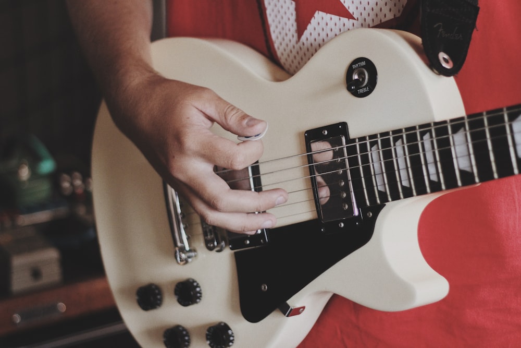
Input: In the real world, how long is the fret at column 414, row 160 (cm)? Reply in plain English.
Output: Around 5.4 centimeters long.
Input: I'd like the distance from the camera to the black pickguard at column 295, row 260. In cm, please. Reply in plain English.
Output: The black pickguard at column 295, row 260 sits about 67.8 centimeters away.
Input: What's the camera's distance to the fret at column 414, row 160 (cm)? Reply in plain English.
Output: 59.2 centimeters or so.
